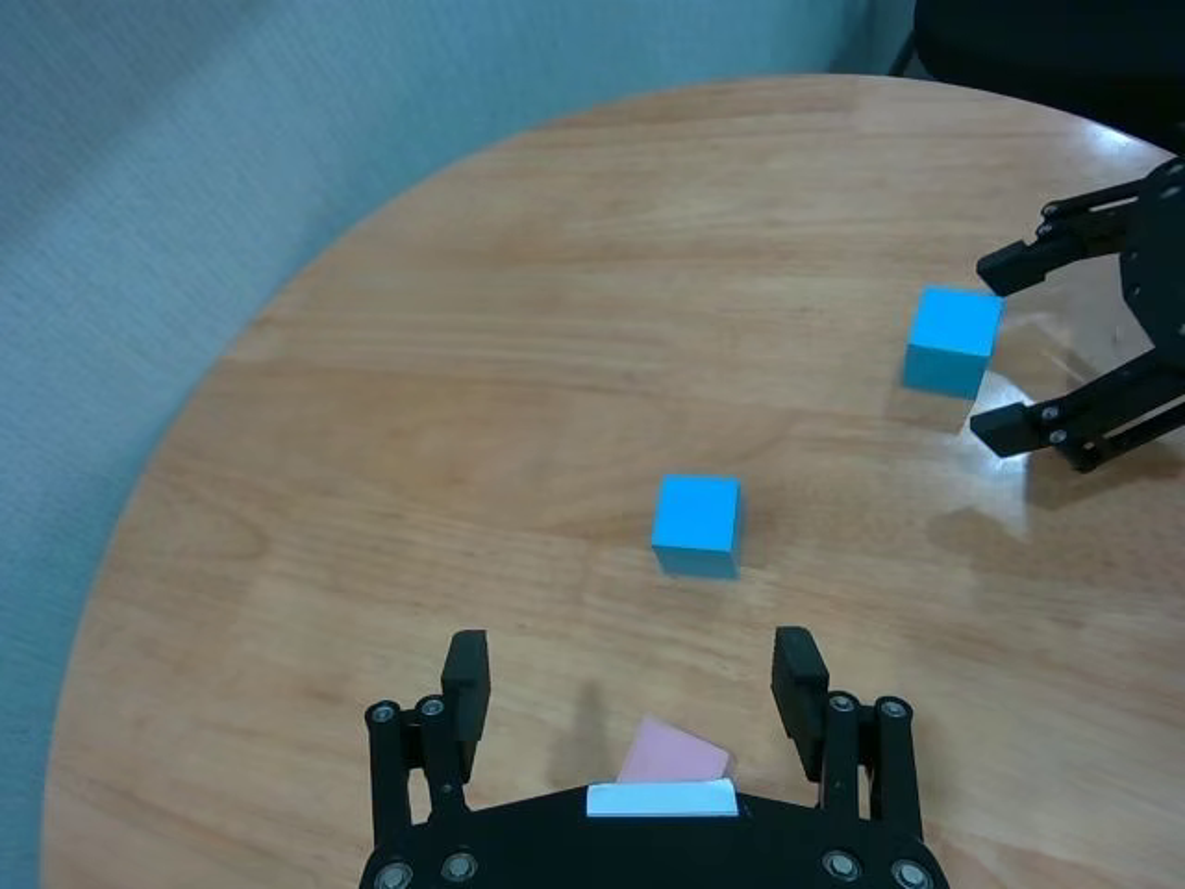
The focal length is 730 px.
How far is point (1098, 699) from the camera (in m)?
0.24
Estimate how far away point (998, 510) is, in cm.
27.4
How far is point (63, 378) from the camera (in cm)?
38.0
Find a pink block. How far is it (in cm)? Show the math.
Location: (671, 756)
Edge pixels: (628, 751), (726, 751)
Size in pixels = 726 − 628 = 98 px
Real size ≈ 3.2 cm
Depth = focal length × real size / size in pixels = 730 × 3.2 / 98 = 23.8 cm
